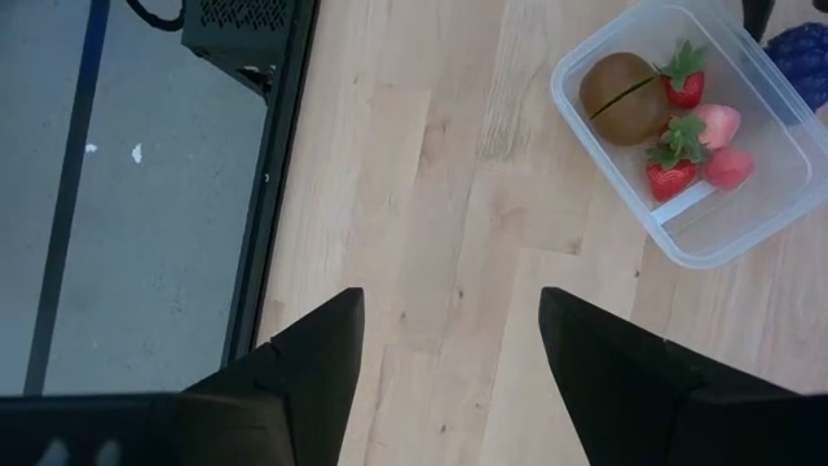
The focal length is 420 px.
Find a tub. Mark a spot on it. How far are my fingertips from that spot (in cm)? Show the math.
Where the fingertips would meet: at (456, 310), depth ≈ 11.0 cm
Tub: at (763, 91), depth ≈ 27.1 cm
Forward = object depth − fingertip depth = 27.1 − 11.0 = 16.1 cm
Right of the fingertips ≈ 21.7 cm
Down from the fingertips ≈ -11.4 cm
Total distance = √(forward² + right² + down²) = √(16.1² + 21.7² + (-11.4)²) = 29.3 cm
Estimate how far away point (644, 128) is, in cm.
28.8
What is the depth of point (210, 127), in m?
1.26
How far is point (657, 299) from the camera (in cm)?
32.1
